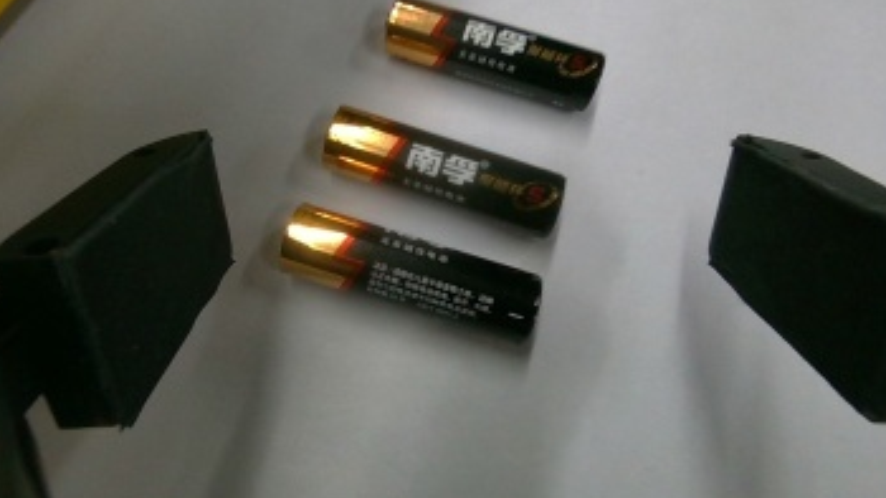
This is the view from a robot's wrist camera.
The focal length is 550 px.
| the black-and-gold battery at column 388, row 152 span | 49 mm |
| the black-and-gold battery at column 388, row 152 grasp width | 12 mm |
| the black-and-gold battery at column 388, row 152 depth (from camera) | 111 mm |
